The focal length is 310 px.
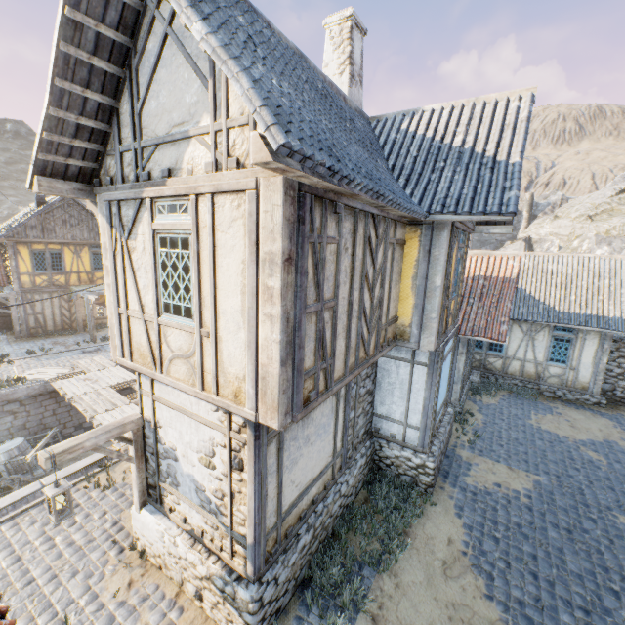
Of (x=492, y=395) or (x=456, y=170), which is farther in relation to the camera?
(x=492, y=395)

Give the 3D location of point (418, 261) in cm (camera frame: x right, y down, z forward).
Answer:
(241, -117, 712)

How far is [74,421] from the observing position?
14516mm

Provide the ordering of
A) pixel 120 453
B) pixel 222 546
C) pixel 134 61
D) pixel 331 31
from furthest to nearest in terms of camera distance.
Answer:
1. pixel 331 31
2. pixel 120 453
3. pixel 222 546
4. pixel 134 61

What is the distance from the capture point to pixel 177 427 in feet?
18.1

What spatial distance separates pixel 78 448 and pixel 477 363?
646 inches

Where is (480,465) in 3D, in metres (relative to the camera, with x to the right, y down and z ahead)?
(5.12, 4.64, 9.49)

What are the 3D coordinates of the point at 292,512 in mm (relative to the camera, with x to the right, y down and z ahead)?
(-365, 3645, 5703)

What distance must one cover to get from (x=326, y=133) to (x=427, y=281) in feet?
14.5

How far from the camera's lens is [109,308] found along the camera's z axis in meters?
5.75

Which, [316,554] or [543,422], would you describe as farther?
[543,422]

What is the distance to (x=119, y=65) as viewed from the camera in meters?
4.51

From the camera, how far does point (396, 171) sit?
760cm

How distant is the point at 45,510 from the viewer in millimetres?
7309

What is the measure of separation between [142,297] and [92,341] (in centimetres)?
1780

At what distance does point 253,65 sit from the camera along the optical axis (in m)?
3.26

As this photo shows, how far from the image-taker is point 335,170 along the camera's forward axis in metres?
3.20

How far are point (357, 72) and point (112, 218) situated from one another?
7744 mm

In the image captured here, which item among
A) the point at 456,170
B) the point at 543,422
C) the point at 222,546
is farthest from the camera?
the point at 543,422

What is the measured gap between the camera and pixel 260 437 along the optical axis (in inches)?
179

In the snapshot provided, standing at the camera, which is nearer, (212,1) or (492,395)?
(212,1)

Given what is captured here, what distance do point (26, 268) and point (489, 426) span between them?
25.9 m

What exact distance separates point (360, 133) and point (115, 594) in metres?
10.1
